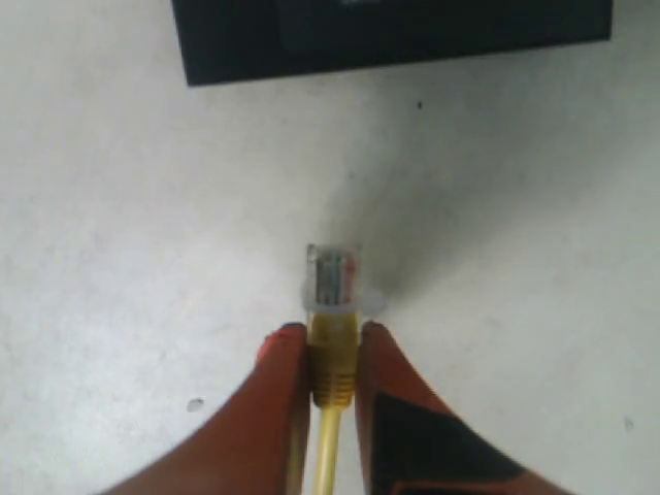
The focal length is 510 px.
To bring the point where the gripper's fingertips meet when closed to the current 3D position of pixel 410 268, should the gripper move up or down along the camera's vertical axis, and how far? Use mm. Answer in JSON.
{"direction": "up", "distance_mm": 20}

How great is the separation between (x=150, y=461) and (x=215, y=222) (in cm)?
8.0

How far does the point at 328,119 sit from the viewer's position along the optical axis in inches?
4.83

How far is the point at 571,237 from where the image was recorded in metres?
0.133

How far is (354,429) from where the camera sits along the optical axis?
0.152m

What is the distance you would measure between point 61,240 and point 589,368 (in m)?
0.148

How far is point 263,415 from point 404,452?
0.073 ft

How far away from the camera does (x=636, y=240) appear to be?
5.25 inches

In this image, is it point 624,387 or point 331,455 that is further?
point 624,387

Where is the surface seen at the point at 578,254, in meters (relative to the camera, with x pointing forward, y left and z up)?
(0.135, -0.065, -0.008)

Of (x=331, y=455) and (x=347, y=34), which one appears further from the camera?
(x=331, y=455)

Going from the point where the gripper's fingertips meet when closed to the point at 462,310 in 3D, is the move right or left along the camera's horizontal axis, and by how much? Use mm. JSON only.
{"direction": "right", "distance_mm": 35}

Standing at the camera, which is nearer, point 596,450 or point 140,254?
point 140,254

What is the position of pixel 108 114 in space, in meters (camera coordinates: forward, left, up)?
(0.122, 0.052, 0.026)

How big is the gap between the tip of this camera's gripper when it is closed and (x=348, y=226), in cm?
3.4

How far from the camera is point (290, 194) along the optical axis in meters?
0.128

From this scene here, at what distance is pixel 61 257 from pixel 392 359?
0.298 ft

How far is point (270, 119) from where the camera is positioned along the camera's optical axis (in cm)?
12.2

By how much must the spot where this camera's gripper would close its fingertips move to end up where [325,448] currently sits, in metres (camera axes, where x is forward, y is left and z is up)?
(0.006, 0.003, -0.023)

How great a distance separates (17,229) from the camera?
0.131 m

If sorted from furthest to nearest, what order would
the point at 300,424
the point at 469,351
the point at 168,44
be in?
the point at 469,351, the point at 168,44, the point at 300,424

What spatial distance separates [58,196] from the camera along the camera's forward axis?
128 millimetres

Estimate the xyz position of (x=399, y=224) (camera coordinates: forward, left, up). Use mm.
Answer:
(131, -18, 0)

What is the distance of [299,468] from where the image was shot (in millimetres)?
101

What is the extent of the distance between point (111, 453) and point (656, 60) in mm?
180

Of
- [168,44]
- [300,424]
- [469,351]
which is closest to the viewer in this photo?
[300,424]

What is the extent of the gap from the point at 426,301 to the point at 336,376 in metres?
0.040
